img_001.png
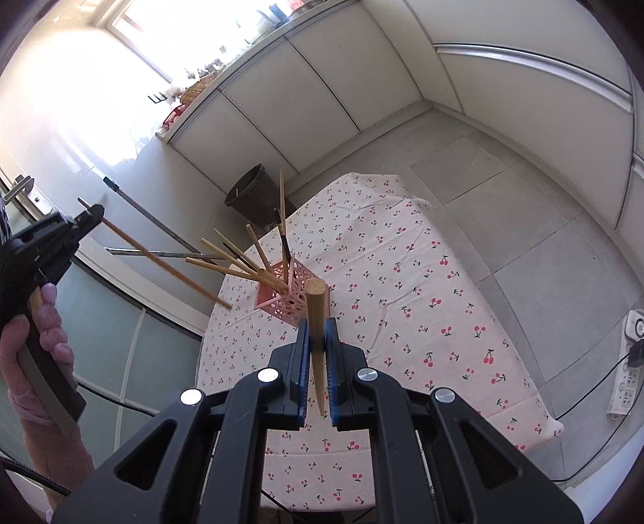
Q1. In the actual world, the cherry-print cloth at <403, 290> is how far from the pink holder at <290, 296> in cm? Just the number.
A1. 16.1

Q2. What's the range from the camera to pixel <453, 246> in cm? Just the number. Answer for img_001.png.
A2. 60.5

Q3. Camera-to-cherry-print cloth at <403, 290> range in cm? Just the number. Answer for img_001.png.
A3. 34.3

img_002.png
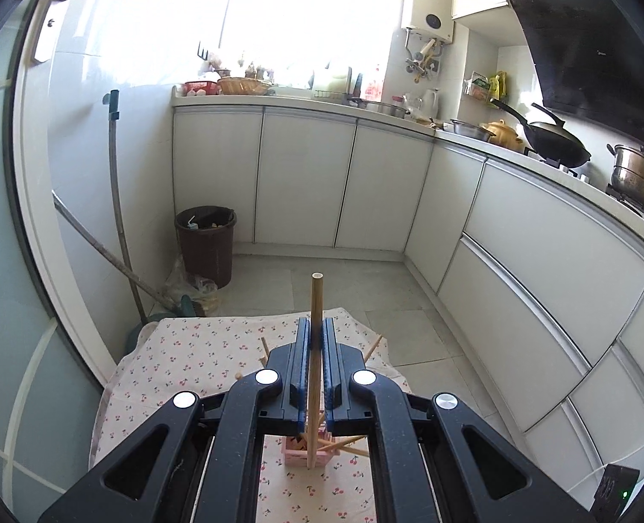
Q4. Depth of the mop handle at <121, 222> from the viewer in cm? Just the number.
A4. 50.1

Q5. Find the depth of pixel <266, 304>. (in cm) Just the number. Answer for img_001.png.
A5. 35.5

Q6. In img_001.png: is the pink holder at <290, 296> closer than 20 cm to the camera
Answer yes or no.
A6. no

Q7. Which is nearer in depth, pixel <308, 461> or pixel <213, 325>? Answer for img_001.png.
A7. pixel <308, 461>

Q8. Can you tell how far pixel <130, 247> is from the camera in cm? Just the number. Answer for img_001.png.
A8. 66.4

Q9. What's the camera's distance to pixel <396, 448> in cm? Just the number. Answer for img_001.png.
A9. 4.3

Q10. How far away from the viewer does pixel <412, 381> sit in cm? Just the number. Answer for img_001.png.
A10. 26.2

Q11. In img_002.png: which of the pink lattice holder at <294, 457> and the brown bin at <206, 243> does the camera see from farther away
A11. brown bin

